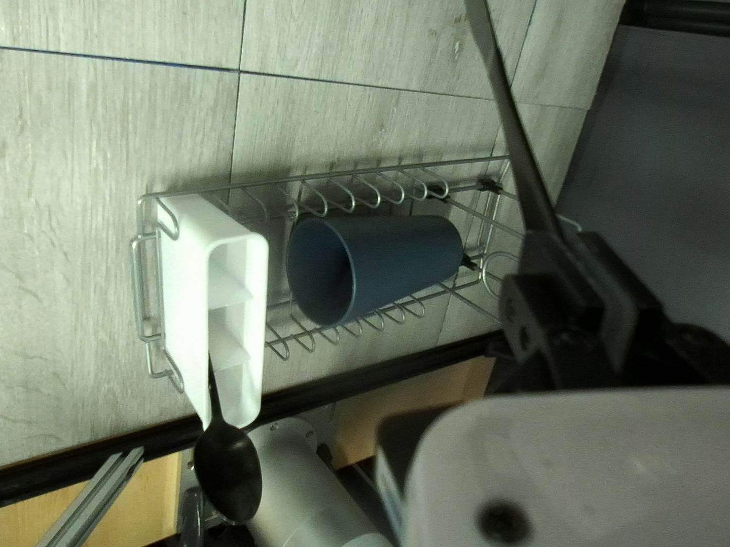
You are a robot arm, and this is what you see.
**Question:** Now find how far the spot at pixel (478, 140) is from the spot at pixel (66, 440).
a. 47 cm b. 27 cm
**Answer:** a

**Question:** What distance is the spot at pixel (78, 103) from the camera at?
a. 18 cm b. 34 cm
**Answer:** b

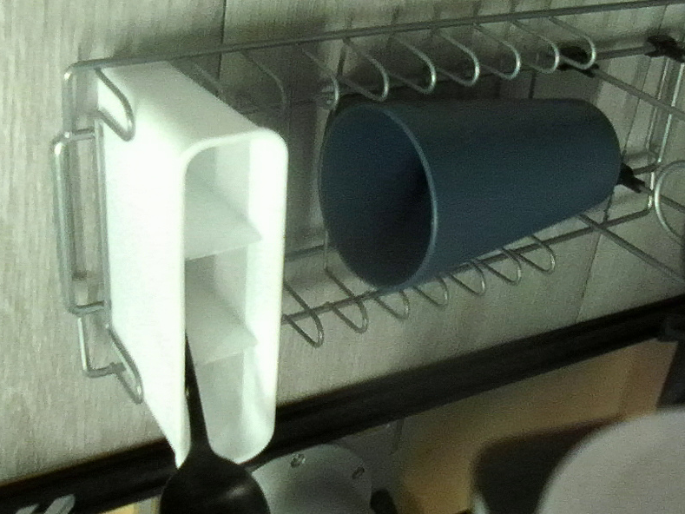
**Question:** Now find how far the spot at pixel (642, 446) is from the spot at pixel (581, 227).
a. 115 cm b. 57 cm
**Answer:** b

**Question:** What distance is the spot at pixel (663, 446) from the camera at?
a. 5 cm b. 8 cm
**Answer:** b

